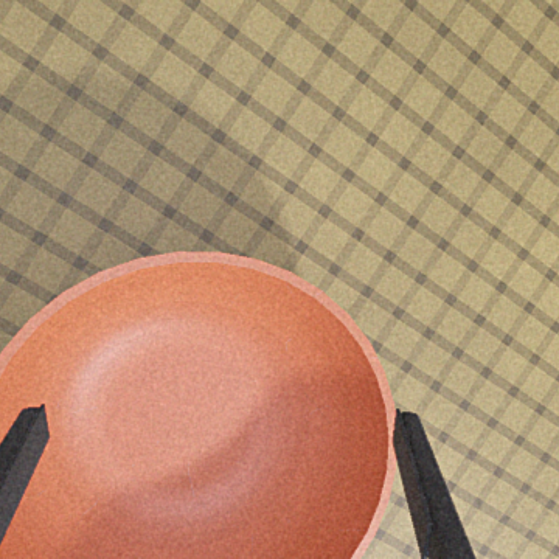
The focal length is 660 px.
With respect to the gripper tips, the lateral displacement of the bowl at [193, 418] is 1.6 centimetres to the left.
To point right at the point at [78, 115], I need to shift 5.2 centimetres to the left and 4.7 centimetres up.
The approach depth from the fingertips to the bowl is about 7.2 centimetres.
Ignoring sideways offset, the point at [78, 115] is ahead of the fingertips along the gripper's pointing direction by 9.9 centimetres.
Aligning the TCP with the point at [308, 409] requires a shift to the right.
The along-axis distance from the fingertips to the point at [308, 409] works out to 7.6 centimetres.
